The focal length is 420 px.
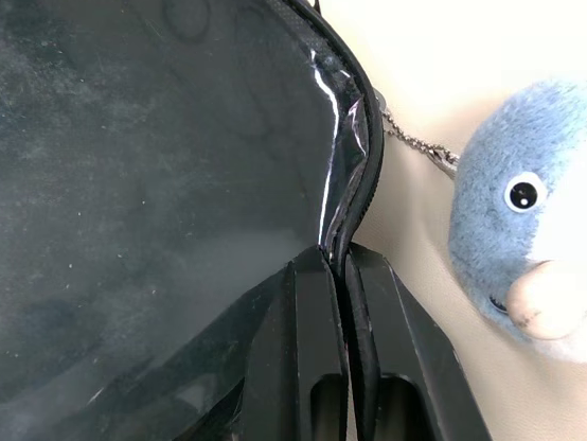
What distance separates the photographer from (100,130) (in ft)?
0.392

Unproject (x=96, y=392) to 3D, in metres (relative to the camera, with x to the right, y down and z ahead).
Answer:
(-0.046, 0.041, 0.097)

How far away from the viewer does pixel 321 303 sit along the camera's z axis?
0.238 feet

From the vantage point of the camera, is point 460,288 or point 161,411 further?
point 460,288

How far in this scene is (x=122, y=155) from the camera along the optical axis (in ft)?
0.384

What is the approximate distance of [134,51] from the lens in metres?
0.128

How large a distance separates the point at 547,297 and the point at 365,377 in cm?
5.3

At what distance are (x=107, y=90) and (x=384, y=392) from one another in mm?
113

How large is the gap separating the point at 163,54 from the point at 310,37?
45mm

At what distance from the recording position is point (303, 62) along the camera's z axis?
11.9cm

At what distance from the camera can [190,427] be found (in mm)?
88

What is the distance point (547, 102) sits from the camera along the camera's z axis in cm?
10.2

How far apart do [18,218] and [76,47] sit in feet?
0.188

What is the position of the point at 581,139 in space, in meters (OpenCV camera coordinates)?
(0.065, -0.018, 0.093)

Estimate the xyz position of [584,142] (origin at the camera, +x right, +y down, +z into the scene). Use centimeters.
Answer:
(6.5, -1.7, 9.3)

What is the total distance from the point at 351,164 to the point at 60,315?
8.1 centimetres

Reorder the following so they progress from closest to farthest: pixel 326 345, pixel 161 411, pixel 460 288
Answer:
pixel 326 345 < pixel 161 411 < pixel 460 288

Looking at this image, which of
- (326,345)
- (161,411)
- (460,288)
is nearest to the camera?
(326,345)

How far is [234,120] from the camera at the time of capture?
0.119 metres

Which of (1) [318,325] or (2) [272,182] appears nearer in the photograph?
(1) [318,325]

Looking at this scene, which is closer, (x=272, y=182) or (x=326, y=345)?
(x=326, y=345)

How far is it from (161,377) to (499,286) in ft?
0.285

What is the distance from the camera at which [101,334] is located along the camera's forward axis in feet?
0.333
